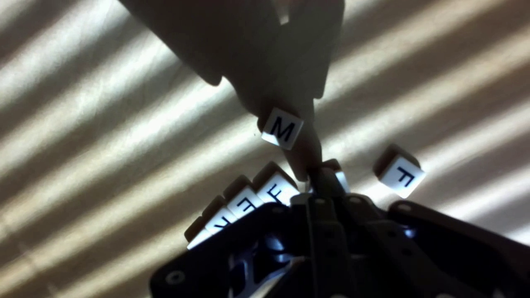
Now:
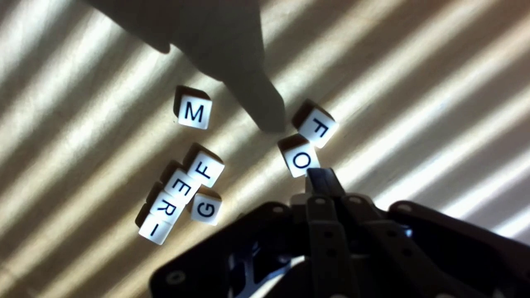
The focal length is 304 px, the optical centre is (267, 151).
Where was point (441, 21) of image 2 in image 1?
out of view
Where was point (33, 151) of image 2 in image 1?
[90, 137]
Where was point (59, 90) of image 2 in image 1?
[134, 77]
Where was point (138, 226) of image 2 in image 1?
[187, 239]
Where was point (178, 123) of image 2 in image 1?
[259, 137]
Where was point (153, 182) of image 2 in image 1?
[215, 195]
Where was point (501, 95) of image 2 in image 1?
out of view
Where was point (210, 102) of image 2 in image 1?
[302, 122]
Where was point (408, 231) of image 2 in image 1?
on the gripper
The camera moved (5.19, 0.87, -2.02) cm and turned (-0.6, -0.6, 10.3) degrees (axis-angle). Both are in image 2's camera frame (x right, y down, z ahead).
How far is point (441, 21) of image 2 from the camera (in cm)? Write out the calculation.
Match in image 1: out of view, so can't triangulate
Depth by eye ≈ 17.0 cm
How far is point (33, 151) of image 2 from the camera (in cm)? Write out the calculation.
Match in image 1: (90, 137)
Lens distortion: small
Corrected for the turn = (90, 137) rotated by (0.6, 0.6, -10.3) degrees = (94, 165)
Parallax in x = 94 - 33 = 61 px
Pixels from centre = 94 - 267 = -173 px
Depth = (focal length * move right - pixels from centre * move ahead) / parallax = (304 * 5.19 - (-173) * (-2.02)) / 61 = (1577.76 - 349.46) / 61 = 1228.3 / 61 = 20.1 cm
